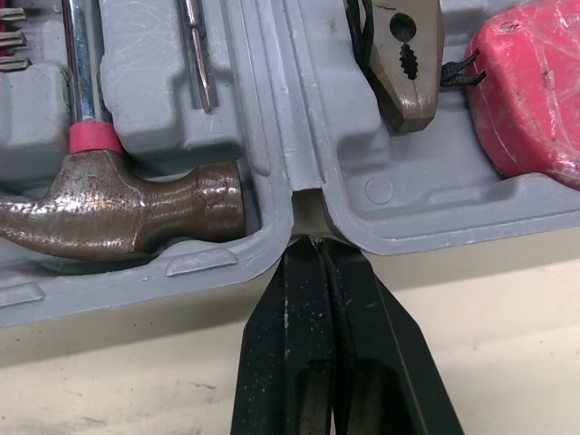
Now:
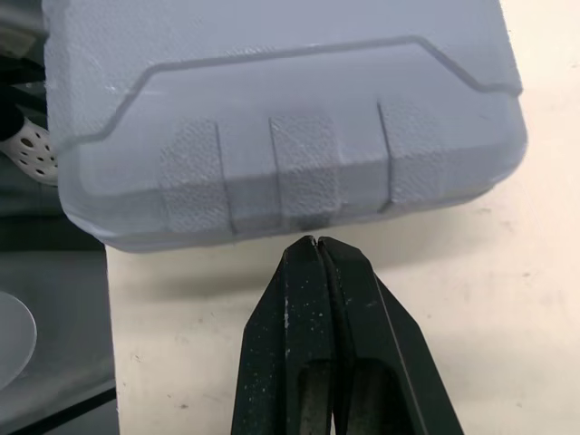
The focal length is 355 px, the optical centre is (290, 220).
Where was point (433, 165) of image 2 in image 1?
moved
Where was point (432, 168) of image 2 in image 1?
moved
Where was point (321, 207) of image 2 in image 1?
moved
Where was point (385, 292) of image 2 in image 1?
on the gripper
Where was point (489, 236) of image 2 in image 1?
hidden
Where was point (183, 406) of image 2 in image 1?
out of view
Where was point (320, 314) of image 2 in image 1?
on the gripper
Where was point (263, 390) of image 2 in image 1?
on the gripper
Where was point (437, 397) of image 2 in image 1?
on the gripper
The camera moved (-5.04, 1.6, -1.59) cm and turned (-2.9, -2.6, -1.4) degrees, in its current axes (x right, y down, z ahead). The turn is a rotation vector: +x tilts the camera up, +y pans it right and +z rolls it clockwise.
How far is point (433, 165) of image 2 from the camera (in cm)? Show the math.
Same point in image 1: it moved, so can't triangulate
Depth by eye ≈ 7.6 cm
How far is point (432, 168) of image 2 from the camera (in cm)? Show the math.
Same point in image 1: it moved, so can't triangulate
Depth by eye ≈ 7.6 cm
